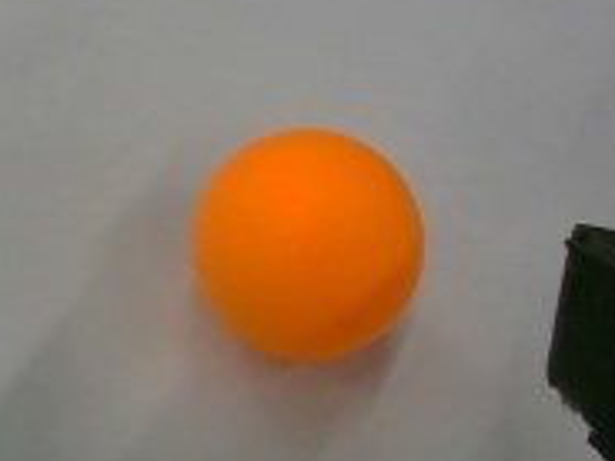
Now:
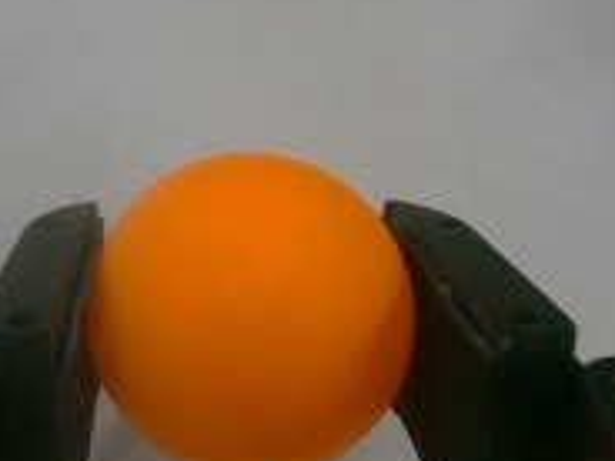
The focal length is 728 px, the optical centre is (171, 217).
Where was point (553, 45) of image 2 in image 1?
[442, 201]
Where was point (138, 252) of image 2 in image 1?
moved
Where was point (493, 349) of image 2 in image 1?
on the gripper
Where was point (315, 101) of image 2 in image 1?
[106, 325]
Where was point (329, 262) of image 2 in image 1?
moved
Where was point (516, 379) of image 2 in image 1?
on the gripper
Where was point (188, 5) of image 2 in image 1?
out of view
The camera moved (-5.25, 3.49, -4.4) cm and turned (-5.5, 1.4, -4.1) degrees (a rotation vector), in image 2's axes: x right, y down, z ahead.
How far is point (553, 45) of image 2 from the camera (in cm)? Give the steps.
In image 1: (442, 201)
Lens distortion: small
Without the rotation = (442, 201) rotated by (5.5, -1.4, 4.1) degrees = (426, 150)
Parallax in x = 426 − 553 = -127 px
Pixels from centre = 426 − 171 = 255 px
Depth = (focal length × move right − pixels from centre × move ahead) ÷ parallax = (728 × (-5.25) − 255 × (-4.4)) ÷ (-127) = (-3822 − (-1122)) ÷ (-127) = -2700 ÷ (-127) = 21.3 cm
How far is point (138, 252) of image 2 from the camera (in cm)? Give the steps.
In image 1: it moved, so can't triangulate
Estimated depth ≈ 7.4 cm
